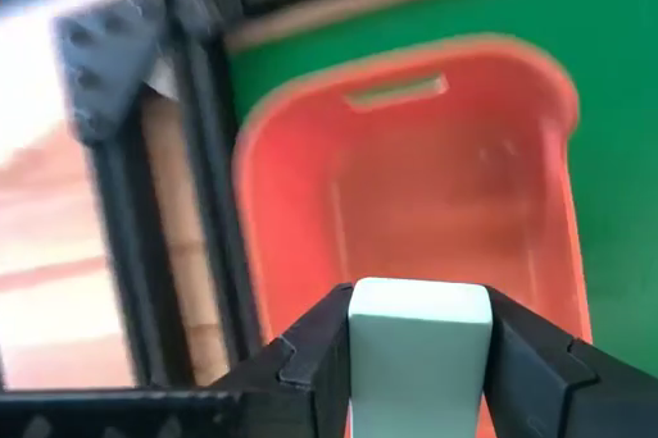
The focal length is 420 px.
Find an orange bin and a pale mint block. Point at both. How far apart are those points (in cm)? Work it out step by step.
Orange bin: pixel (402, 174), depth ≈ 17.2 cm
Pale mint block: pixel (418, 320), depth ≈ 8.1 cm
Difference in the image plane ≈ 4.1 cm
Depth difference = 17.2 - 8.1 = 9.1 cm
Straight-line distance = √(difference in the image plane² + depth difference²) = √(4.1² + 9.1²) = 10.0 cm
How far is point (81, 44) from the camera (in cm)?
18.2
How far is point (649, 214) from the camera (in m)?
0.159
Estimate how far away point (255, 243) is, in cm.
13.0
